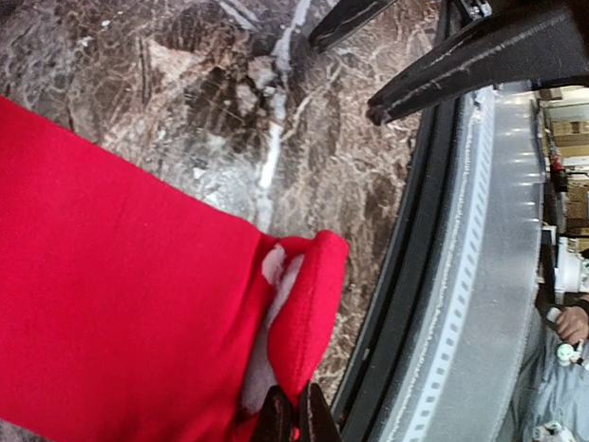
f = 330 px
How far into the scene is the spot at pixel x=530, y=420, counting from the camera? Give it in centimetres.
58.4 centimetres

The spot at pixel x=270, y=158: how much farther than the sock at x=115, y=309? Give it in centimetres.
3.9 centimetres

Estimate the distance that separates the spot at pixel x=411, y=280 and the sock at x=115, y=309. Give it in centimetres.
15.0 centimetres

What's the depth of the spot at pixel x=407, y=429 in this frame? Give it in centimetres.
17.3 centimetres

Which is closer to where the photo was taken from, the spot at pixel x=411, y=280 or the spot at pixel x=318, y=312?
the spot at pixel x=318, y=312

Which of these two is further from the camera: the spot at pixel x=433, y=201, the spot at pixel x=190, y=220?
the spot at pixel x=433, y=201

